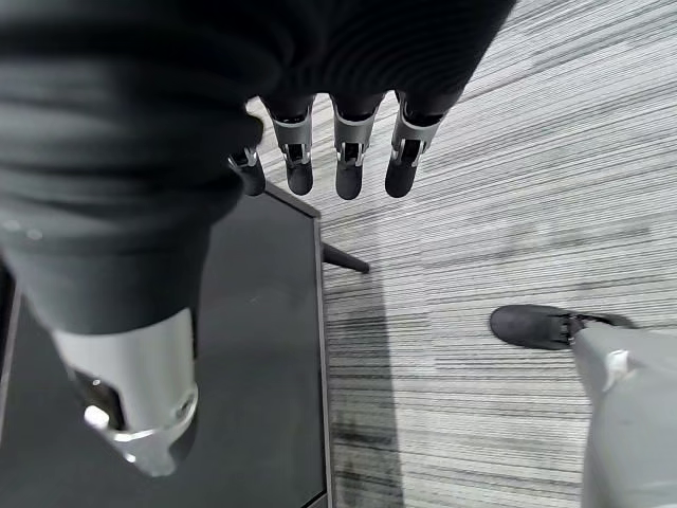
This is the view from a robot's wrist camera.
**Question:** Which is at less depth: pixel <55, 423> or pixel <131, 133>?
**Answer:** Pixel <131, 133>.

**Question:** Which object lies further away from the lens, pixel <357, 168> or pixel <289, 92>?
**Answer:** Pixel <357, 168>.

**Question:** how far away is pixel <502, 116> from pixel <591, 107>
In centimeters, please.
**Answer:** Roughly 13.2 cm.

**Question:** Work out how far pixel <591, 107> is from the camera's viewpoint. In centimeters, please.
**Answer:** Roughly 54.5 cm.

**Question:** Does the camera see pixel <502, 116> from a shorter distance than pixel <355, 206>?
**Answer:** Yes.

